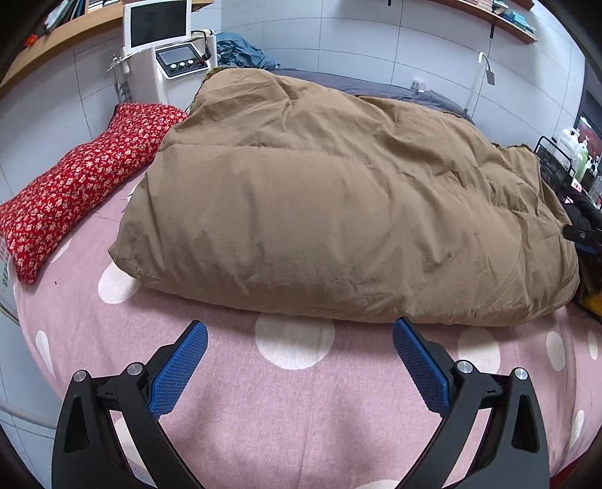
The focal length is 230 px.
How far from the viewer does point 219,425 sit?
0.454ft

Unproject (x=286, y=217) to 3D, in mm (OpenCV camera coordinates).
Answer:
(-9, -21, 134)

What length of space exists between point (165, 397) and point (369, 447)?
163 mm

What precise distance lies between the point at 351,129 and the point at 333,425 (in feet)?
0.794

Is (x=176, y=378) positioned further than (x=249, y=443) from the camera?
No

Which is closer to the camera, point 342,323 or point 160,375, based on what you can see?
point 160,375

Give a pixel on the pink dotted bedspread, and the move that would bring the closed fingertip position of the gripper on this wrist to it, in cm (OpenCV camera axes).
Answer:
[233,414], offset (-5.4, 9.2, 1.5)

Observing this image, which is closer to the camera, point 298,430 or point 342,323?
point 298,430

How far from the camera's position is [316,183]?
0.137 meters

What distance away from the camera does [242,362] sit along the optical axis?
174 mm

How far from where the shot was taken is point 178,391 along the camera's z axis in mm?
71

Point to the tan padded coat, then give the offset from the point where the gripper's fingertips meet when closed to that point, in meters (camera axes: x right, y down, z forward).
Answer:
[320, 211], offset (0.011, -0.060, 0.003)

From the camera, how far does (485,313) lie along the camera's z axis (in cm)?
13.9

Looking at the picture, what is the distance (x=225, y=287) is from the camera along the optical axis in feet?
0.476

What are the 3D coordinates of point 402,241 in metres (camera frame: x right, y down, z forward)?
(0.063, -0.008, 0.136)

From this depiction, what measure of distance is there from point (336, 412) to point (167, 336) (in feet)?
0.536

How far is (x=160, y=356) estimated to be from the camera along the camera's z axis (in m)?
0.073

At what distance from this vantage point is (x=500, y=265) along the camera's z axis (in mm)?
132

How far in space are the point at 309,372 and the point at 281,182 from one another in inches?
5.77
